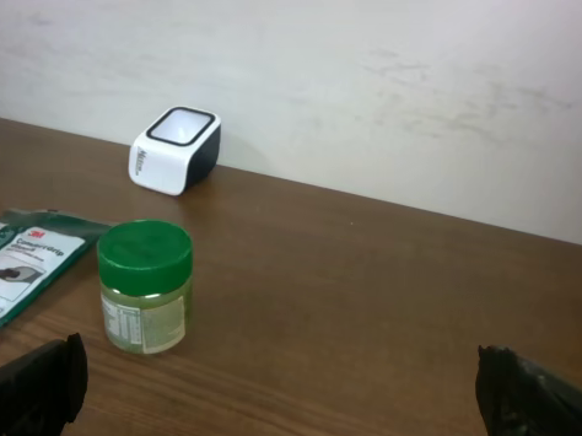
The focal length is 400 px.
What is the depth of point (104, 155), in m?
0.626
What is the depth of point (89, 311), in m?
0.334
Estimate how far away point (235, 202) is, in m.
0.546
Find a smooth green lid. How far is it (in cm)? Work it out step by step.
Position in the image: (144, 247)
Opposite edges: (98, 261), (192, 253)
Size in the image = √((192 − 98)² + (261 − 253)²) = 94 px
Actual size ≈ 6.3 cm
Distance = focal length × actual size / size in the image = 400 × 6.3 / 94 = 26.8 cm
